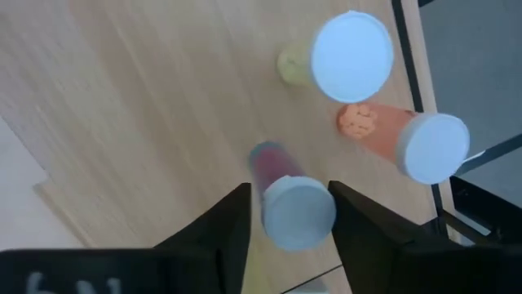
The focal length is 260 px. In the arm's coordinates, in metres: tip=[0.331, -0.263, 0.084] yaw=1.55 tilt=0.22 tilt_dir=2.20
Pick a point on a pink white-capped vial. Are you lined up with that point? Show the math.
Pink white-capped vial: at (285, 196)
Where the gripper would land: (289, 193)
Error right in the picture ≈ -0.006 m
Error up in the picture ≈ 0.006 m
Picture right, in the arm's axes = (cos(yaw), sin(yaw)) = (cos(1.55), sin(1.55)) = (0.021, 1.000)
Picture up, in the arm's axes = (-sin(yaw), cos(yaw)) = (-1.000, 0.021)
Move = error right * picture right + error up * picture up = -0.006 * (0.021, 1.000) + 0.006 * (-1.000, 0.021) = (-0.006, -0.006) m
New position = tip + move = (0.331, -0.263) + (-0.006, -0.006) = (0.325, -0.269) m
Length of the move = sqrt((-0.006)^2 + (-0.006)^2) = 0.008 m
Lined up (within 0.02 m)? 0.008 < 0.02, so yes
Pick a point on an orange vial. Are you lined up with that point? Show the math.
Orange vial: at (405, 143)
Where the gripper would land: (289, 193)
Error right in the picture ≈ 0.038 m
Error up in the picture ≈ 0.024 m
Picture right, in the arm's axes = (cos(yaw), sin(yaw)) = (cos(1.55), sin(1.55)) = (0.021, 1.000)
Picture up, in the arm's axes = (-sin(yaw), cos(yaw)) = (-1.000, 0.021)
Move = error right * picture right + error up * picture up = 0.038 * (0.021, 1.000) + 0.024 * (-1.000, 0.021) = (-0.023, 0.039) m
New position = tip + move = (0.331, -0.263) + (-0.023, 0.039) = (0.308, -0.224) m
Length of the move = sqrt((-0.023)^2 + 0.039^2) = 0.045 m
Lined up (within 0.02 m)? 0.045 >= 0.02, so no
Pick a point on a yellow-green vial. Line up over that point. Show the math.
Yellow-green vial: at (350, 55)
Where the gripper would land: (289, 193)
Error right in the picture ≈ 0.012 m
Error up in the picture ≈ 0.052 m
Picture right, in the arm's axes = (cos(yaw), sin(yaw)) = (cos(1.55), sin(1.55)) = (0.021, 1.000)
Picture up, in the arm's axes = (-sin(yaw), cos(yaw)) = (-1.000, 0.021)
Move = error right * picture right + error up * picture up = 0.012 * (0.021, 1.000) + 0.052 * (-1.000, 0.021) = (-0.052, 0.013) m
New position = tip + move = (0.331, -0.263) + (-0.052, 0.013) = (0.279, -0.250) m
Length of the move = sqrt((-0.052)^2 + 0.013^2) = 0.054 m
Lined up already (within 0.02 m)? 0.054 >= 0.02, so no
